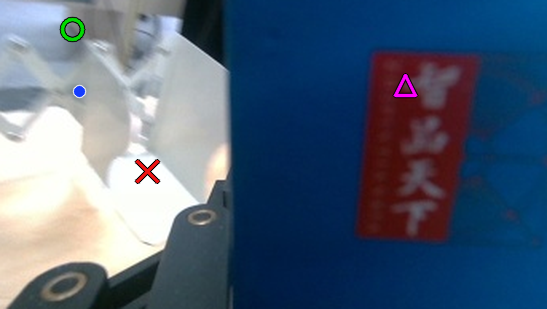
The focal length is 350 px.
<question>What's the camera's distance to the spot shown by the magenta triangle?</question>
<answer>approximately 4.2 cm</answer>
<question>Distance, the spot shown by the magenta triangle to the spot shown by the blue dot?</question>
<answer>approximately 38.9 cm</answer>
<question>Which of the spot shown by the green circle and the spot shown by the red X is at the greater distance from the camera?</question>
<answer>the spot shown by the green circle</answer>
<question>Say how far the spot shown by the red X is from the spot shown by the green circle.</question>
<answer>approximately 189.4 cm</answer>
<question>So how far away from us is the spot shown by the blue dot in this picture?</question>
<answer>approximately 36.0 cm</answer>
